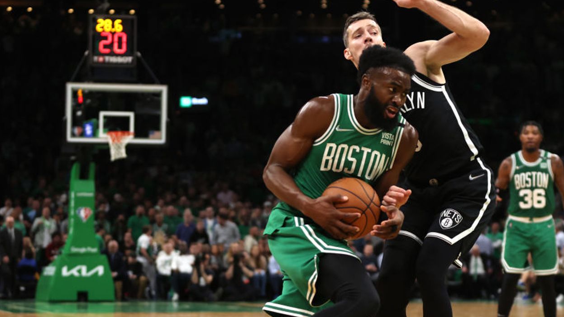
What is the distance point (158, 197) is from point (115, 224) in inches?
130

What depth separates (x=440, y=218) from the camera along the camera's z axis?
5713 mm

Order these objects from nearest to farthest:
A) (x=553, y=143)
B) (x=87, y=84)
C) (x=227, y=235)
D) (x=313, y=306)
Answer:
(x=313, y=306)
(x=87, y=84)
(x=227, y=235)
(x=553, y=143)

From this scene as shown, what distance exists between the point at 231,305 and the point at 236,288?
1.35 m

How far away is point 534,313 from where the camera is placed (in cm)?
1541

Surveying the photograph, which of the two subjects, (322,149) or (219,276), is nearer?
(322,149)

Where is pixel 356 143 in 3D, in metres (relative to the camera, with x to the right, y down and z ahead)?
(0.37, -0.07, 5.01)

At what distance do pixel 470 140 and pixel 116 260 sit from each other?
13.1 metres

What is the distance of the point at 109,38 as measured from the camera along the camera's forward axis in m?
16.1

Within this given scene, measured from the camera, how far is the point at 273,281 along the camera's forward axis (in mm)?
19016

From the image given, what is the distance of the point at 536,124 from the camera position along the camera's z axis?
10255mm

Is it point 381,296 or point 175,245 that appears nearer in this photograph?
point 381,296

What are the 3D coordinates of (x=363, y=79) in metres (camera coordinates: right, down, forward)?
(0.41, -0.40, 5.06)

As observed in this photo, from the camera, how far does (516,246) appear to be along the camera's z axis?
10372 mm

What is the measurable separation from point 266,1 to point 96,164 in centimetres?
646

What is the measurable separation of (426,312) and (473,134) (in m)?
1.10

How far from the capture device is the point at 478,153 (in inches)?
234

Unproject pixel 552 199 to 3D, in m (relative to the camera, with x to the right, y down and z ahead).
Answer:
(2.81, 0.43, 10.47)

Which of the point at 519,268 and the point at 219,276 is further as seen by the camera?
the point at 219,276

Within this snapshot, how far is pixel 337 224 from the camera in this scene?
4.78m

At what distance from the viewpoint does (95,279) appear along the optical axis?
16.9 meters

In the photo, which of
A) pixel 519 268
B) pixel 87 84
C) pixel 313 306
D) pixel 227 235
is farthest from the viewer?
pixel 227 235

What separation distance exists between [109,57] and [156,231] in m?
4.59
